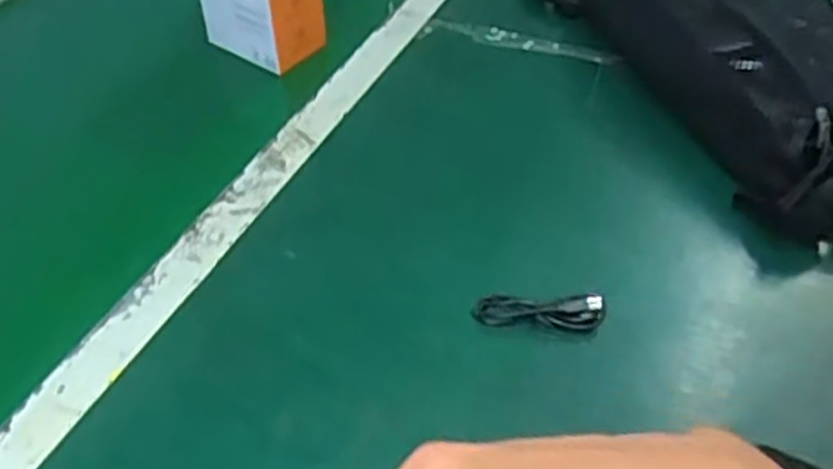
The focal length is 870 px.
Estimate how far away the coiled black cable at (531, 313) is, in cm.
55.2
